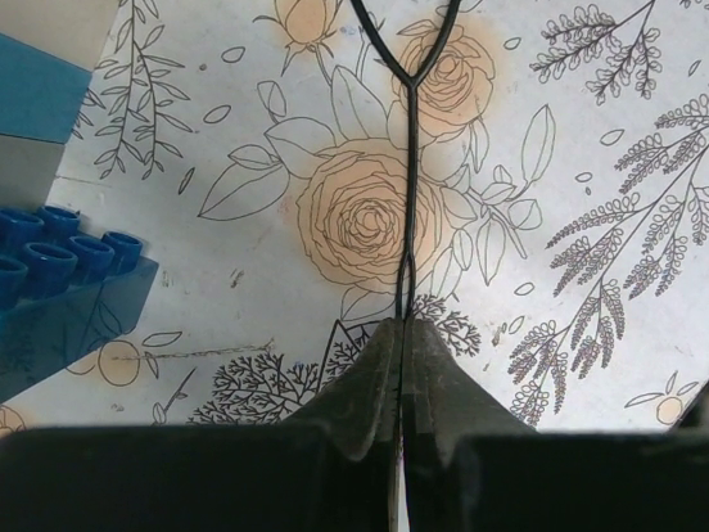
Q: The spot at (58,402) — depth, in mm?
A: Approx. 158 mm
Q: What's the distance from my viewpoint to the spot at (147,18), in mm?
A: Approx. 144 mm
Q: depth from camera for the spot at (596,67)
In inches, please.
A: Approx. 6 in
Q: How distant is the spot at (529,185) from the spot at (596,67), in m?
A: Approx. 0.04 m
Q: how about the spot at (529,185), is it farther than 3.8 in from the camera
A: Yes
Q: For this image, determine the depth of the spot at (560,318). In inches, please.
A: Approx. 6 in
